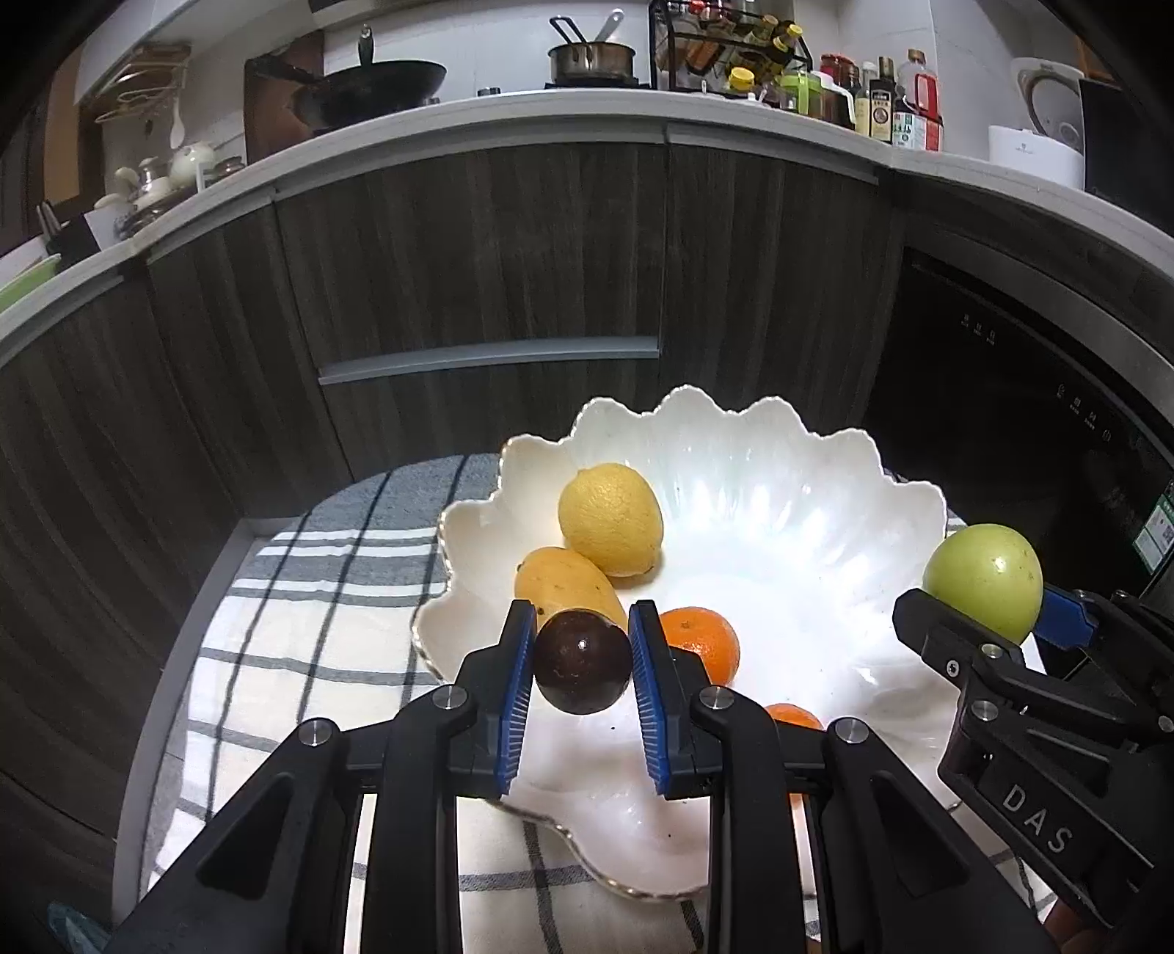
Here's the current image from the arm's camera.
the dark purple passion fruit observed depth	101 millimeters
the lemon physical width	54 millimeters
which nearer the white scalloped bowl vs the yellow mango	The yellow mango
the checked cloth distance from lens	233 millimeters
